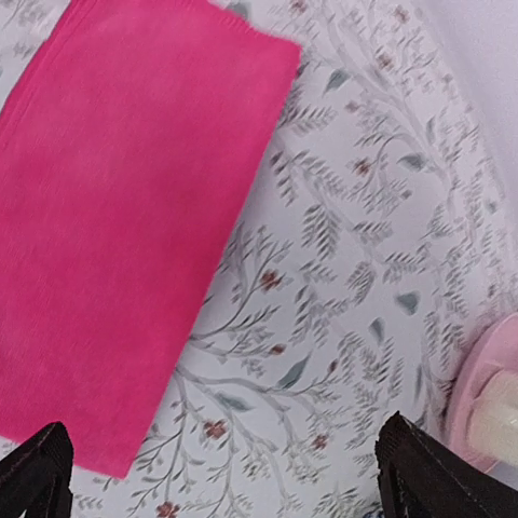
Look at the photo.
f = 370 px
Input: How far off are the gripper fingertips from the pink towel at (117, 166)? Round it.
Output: roughly 0.16 m
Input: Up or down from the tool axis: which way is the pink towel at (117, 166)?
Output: up
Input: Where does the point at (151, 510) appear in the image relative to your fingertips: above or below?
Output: below
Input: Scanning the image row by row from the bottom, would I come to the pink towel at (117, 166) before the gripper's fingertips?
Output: no
